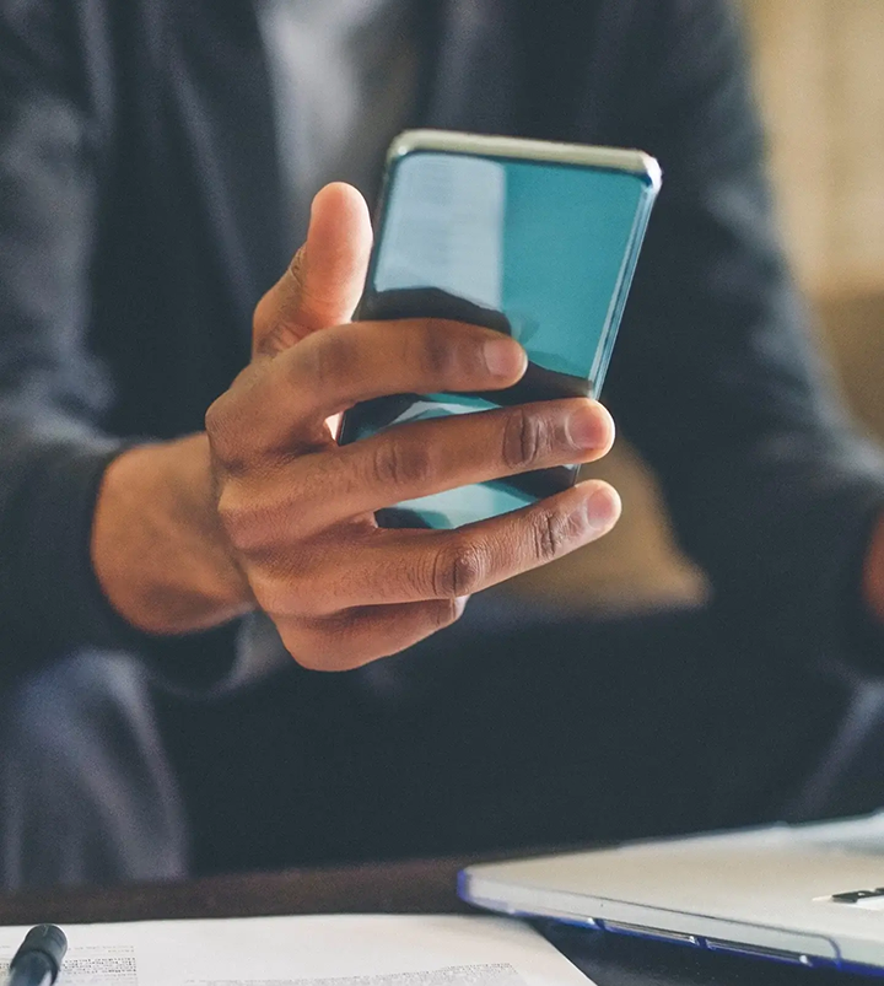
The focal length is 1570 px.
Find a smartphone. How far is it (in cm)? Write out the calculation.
Pixel: (506, 278)
Edge pixels: (443, 524), (539, 141)
Apparent size = √((539 - 443)² + (524 - 141)²) = 395 px
Actual size ≈ 11.5 cm
Distance = focal length × actual size / apparent size = 1570 × 11.5 / 395 = 45.7 cm
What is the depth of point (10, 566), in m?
0.646
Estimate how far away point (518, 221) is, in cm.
45.3
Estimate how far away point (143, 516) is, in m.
0.590
